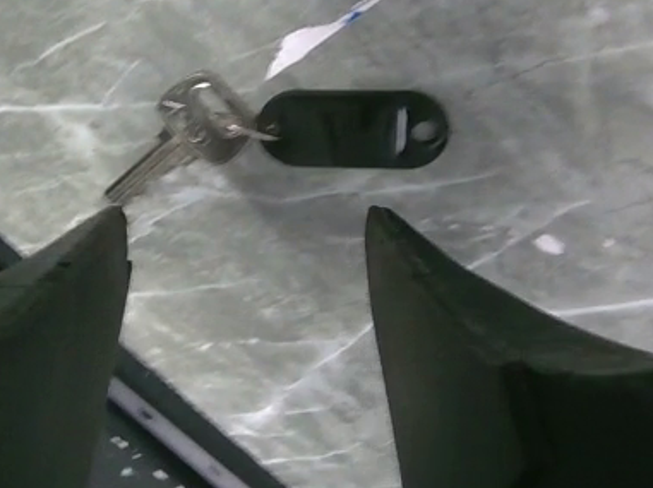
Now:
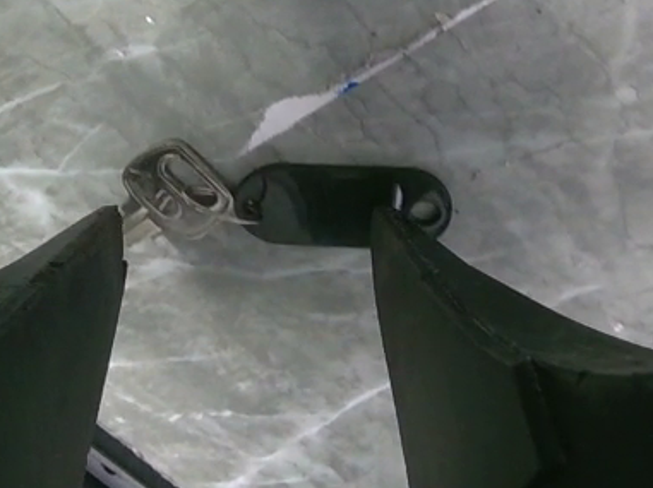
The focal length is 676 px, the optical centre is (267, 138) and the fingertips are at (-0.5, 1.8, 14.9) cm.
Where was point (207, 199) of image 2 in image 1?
[232, 126]
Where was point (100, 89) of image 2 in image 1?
[138, 27]
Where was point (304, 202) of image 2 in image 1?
[317, 128]
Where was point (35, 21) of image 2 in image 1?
out of view
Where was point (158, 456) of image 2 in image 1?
[190, 387]
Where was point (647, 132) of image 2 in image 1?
[620, 49]
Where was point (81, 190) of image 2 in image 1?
[121, 123]
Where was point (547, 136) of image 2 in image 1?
[531, 56]
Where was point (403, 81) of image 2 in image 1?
[401, 9]
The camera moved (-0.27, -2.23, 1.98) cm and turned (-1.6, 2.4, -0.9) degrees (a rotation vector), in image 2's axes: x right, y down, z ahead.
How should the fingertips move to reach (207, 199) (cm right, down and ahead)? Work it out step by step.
Same point in image 1: (232, 126)
Lens distortion: small
With the camera's turn undone = (232, 126) rotated by (1.6, -2.4, 0.9) degrees = (204, 106)
Shift in y = 106 − 199 = -93 px
Pixels from centre = 106 − 138 = -32 px
Depth = (focal length × move down − pixels from centre × move ahead) / shift = (676 × (-2.23) − (-32) × 1.98) / (-93) = (-1507.48 − (-63.36)) / (-93) = -1444.12 / (-93) = 15.5 cm
Right of the camera = (x − centre x) × depth / focal length = (207 − 267) × 15.5 / 676 = -1.4 cm
Down from the camera = (y − centre y) × depth / focal length = (199 − 138) × 15.5 / 676 = 1.4 cm
Offset = (right, down, depth) − fingertips = (-1.4, 1.4, 15.5) − (-0.5, 1.8, 14.9) = (-0.9, -0.4, 0.6) cm
If I closed now, would that point be between the fingertips? maybe
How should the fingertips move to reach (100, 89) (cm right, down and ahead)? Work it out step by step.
Same point in image 1: (138, 27)
Lens distortion: small
With the camera's turn undone = (138, 27) rotated by (1.6, -2.4, 0.9) degrees = (110, 4)
Shift in y = 4 − 89 = -85 px
Pixels from centre = 4 − 138 = -134 px
Depth = (focal length × move down − pixels from centre × move ahead) / shift = (676 × (-2.23) − (-134) × 1.98) / (-85) = (-1507.48 − (-265.32)) / (-85) = -1242.16 / (-85) = 14.6 cm
Right of the camera = (x − centre x) × depth / focal length = (100 − 267) × 14.6 / 676 = -3.6 cm
Down from the camera = (y − centre y) × depth / focal length = (89 − 138) × 14.6 / 676 = -1.1 cm
Offset = (right, down, depth) − fingertips = (-3.6, -1.1, 14.6) − (-0.5, 1.8, 14.9) = (-3.1, -2.9, -0.3) cm
If I closed now, would that point be between the fingertips? no
